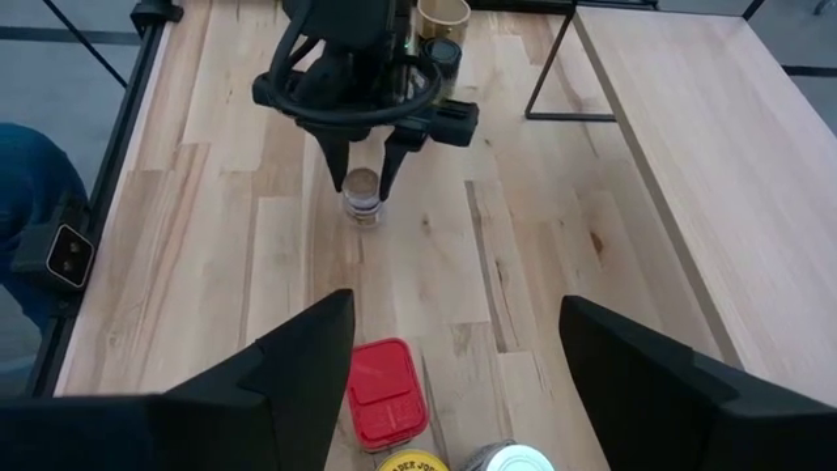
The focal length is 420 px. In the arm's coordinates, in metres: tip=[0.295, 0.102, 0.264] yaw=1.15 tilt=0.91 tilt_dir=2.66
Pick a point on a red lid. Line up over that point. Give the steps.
Red lid: at (387, 406)
Spot straight below the gripper: (413, 420)
Gap right in the picture ≈ -0.017 m
Gap up in the picture ≈ 0.009 m
Picture right, in the arm's axes = (cos(yaw), sin(yaw)) = (cos(1.15), sin(1.15)) = (0.408, 0.913)
Picture up, in the arm's axes = (-sin(yaw), cos(yaw)) = (-0.913, 0.408)
Move = gap right × picture right + gap up × picture up = -0.017 × (0.408, 0.913) + 0.009 × (-0.913, 0.408) = (-0.015, -0.012) m
Target = tip + move = (0.295, 0.102) + (-0.015, -0.012) = (0.280, 0.090) m
Length of the move = √((-0.015)² + (-0.012)²) = 0.019 m
Lined up to begin with (within 0.02 m)? 0.019 < 0.02, so yes
